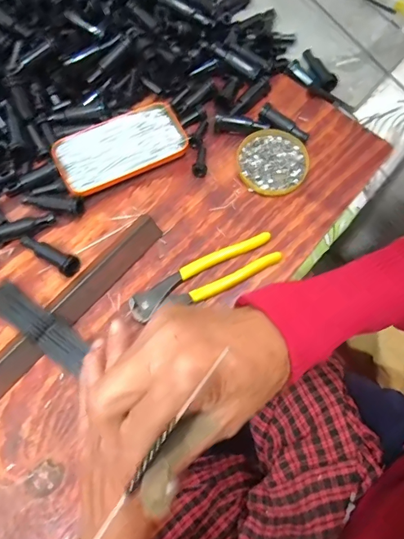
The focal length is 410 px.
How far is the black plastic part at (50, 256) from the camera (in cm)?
43.1
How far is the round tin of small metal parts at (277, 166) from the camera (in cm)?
48.0
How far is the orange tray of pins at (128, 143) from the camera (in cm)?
47.8
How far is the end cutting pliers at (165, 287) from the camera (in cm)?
42.9
